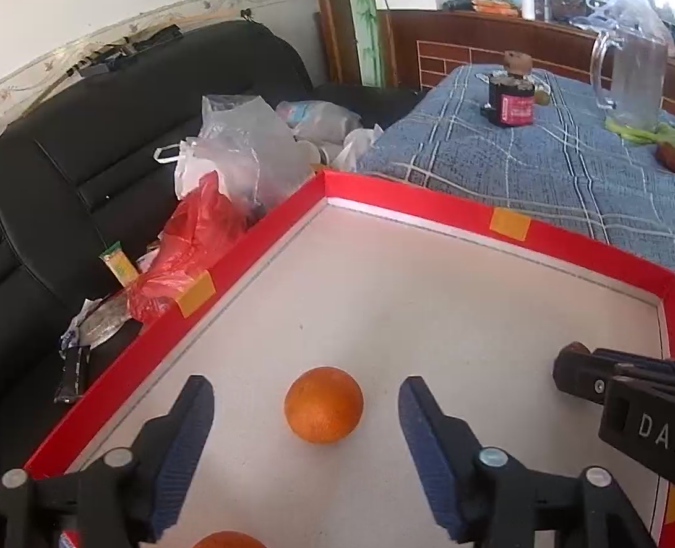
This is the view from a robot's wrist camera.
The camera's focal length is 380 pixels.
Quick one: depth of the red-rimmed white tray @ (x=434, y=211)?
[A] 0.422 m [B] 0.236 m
[B] 0.236 m
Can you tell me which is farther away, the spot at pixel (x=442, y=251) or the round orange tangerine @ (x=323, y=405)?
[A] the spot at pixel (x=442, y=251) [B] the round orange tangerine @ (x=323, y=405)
[A] the spot at pixel (x=442, y=251)
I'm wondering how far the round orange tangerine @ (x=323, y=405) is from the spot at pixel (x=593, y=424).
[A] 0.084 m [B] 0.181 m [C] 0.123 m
[C] 0.123 m
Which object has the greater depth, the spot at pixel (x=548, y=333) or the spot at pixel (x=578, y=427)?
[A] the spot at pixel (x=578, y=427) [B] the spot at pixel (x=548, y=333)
[B] the spot at pixel (x=548, y=333)
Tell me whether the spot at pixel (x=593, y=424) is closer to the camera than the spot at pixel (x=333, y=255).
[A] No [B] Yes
[B] Yes
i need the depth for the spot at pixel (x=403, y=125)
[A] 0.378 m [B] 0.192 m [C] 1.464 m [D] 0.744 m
[A] 0.378 m
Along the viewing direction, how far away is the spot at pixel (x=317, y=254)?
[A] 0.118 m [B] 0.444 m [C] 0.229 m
[C] 0.229 m
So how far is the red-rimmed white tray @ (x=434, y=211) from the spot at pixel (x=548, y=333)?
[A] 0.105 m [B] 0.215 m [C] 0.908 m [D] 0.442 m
[A] 0.105 m
